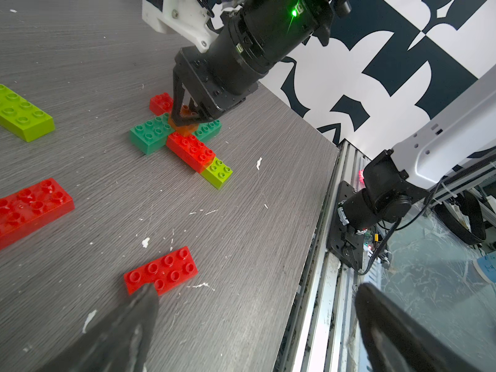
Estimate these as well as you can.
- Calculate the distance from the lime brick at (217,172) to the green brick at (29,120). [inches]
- approx. 8.6 inches
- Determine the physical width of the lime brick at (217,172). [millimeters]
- approx. 33 millimeters
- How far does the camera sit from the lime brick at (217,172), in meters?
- approx. 0.322 meters
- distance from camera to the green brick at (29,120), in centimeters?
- approx. 22.9 centimeters
